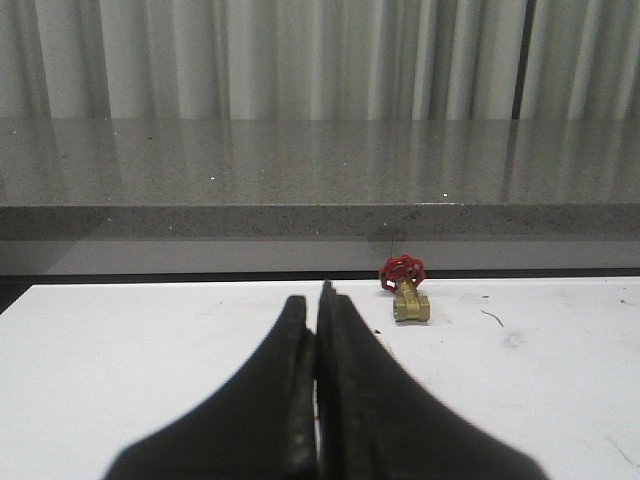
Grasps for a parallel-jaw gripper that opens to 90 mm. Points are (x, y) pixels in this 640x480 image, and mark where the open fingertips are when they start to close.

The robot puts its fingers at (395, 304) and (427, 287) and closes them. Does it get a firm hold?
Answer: No

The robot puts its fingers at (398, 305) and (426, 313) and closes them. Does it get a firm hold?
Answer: No

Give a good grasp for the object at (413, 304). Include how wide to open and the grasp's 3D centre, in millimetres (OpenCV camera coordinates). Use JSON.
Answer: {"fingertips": [[386, 291], [438, 300]], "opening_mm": 53, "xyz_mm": [95, 81, 510]}

